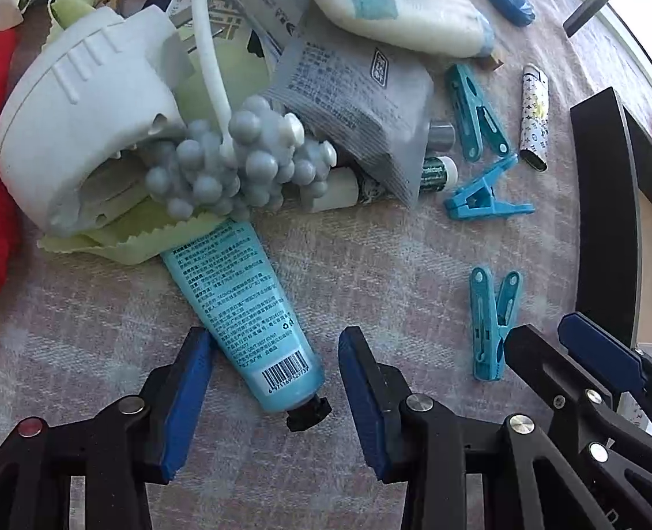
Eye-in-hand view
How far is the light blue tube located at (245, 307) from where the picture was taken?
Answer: 11 cm from the camera.
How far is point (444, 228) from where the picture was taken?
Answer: 16 cm from the camera.
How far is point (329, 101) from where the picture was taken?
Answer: 9 cm from the camera.
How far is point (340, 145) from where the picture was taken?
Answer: 10 cm from the camera.
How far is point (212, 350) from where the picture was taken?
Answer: 11 cm from the camera.
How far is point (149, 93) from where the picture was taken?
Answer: 7 cm from the camera.
